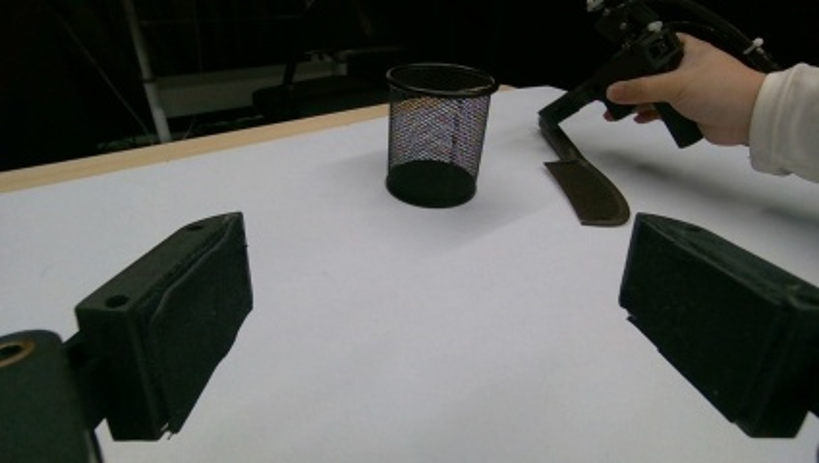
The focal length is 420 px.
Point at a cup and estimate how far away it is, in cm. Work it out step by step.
Pixel: (439, 164)
Edges: (442, 64), (442, 207)
Size in the image = 207 − 64 = 143 px
Physical size ≈ 12.6 cm
Depth = focal length × physical size ÷ size in the image = 420 × 12.6 ÷ 143 = 37.0 cm
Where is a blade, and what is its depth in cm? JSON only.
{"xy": [592, 193], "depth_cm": 38.6}
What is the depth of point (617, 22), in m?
0.376
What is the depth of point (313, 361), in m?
0.224
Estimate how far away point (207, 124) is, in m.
1.847
